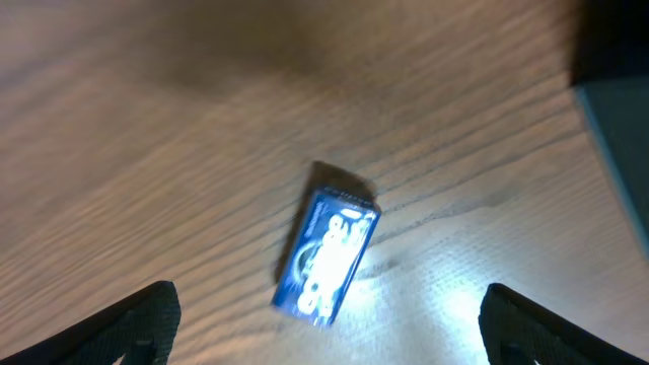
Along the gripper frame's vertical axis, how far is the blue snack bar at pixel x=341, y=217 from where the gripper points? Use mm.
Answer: down by 25 millimeters
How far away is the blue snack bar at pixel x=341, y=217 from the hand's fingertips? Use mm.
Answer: roughly 88 millimeters
